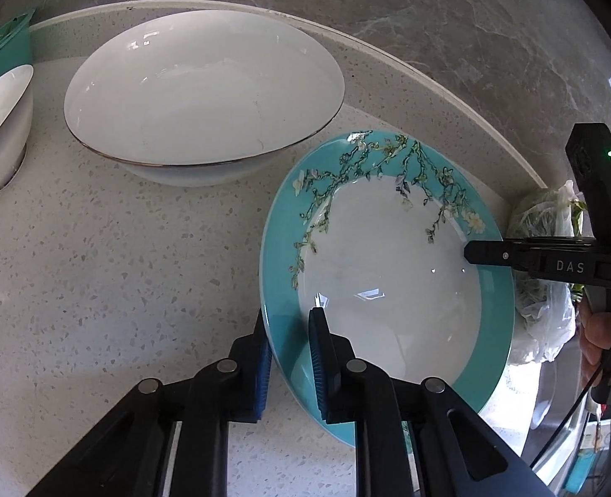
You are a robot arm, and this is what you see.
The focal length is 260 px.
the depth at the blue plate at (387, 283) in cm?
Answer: Around 15.2 centimeters
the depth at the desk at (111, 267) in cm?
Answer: Around 10.5 centimeters
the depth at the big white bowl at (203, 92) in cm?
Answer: Around 14.9 centimeters
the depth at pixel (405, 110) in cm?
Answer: Around 16.8 centimeters
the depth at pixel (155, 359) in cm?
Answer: Around 9.8 centimeters
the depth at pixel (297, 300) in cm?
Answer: Around 12.0 centimeters
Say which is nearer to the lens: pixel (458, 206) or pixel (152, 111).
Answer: Pixel (152, 111)
